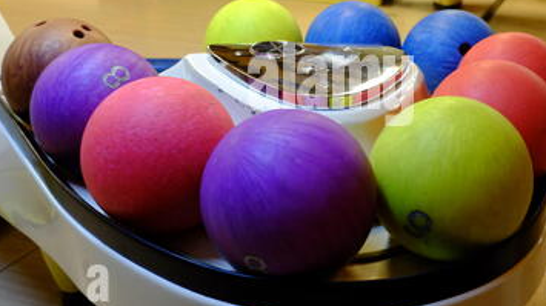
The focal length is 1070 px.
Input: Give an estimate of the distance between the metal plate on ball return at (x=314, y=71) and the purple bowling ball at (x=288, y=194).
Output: From the metal plate on ball return at (x=314, y=71) to the purple bowling ball at (x=288, y=194) it is 0.41 m.
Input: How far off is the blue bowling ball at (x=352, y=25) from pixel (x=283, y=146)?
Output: A straight line from pixel (x=283, y=146) to the blue bowling ball at (x=352, y=25) would be 0.73 m long.
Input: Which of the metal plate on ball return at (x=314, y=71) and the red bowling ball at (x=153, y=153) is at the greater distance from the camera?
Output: Ranking the metal plate on ball return at (x=314, y=71) and the red bowling ball at (x=153, y=153) by depth, the farther comes out as the metal plate on ball return.
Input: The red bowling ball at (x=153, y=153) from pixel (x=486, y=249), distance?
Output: The direct distance between the red bowling ball at (x=153, y=153) and pixel (x=486, y=249) works out to 0.49 m.
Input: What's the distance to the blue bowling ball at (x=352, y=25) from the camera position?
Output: Measured from the camera, the blue bowling ball at (x=352, y=25) is 2.13 m away.
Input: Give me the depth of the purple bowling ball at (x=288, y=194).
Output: The purple bowling ball at (x=288, y=194) has a depth from the camera of 1.41 m.
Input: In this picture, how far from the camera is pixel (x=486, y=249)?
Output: The distance between the lens and pixel (x=486, y=249) is 1.48 m.
